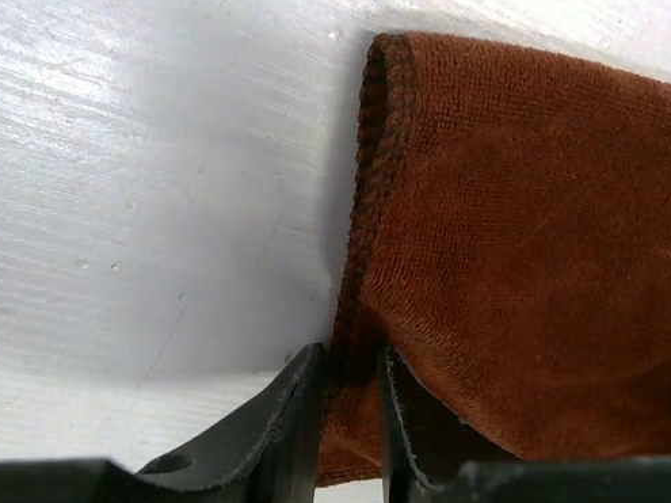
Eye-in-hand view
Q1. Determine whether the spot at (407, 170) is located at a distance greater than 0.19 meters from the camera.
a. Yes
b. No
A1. b

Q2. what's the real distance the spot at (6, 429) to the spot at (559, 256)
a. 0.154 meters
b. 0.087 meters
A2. a

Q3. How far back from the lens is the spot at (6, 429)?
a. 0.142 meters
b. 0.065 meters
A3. a

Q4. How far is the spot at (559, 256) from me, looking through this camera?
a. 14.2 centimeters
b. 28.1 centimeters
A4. a

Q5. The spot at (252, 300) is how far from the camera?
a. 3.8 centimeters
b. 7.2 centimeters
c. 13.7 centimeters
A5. c

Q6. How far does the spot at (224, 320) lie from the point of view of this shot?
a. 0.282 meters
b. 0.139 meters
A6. b

